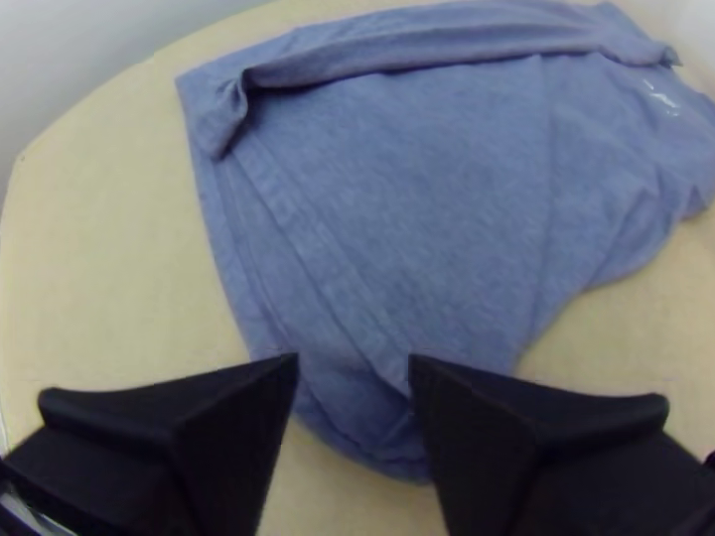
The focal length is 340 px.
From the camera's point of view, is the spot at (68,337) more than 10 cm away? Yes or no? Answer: yes
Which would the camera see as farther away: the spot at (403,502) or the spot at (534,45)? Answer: the spot at (534,45)
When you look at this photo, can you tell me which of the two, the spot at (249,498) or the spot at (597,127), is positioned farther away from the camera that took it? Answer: the spot at (597,127)
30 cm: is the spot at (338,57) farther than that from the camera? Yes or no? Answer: no
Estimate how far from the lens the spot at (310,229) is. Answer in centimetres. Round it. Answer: around 17 cm
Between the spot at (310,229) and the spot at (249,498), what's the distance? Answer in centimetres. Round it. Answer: around 13 cm
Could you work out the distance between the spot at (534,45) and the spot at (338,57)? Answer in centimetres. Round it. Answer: around 19 cm
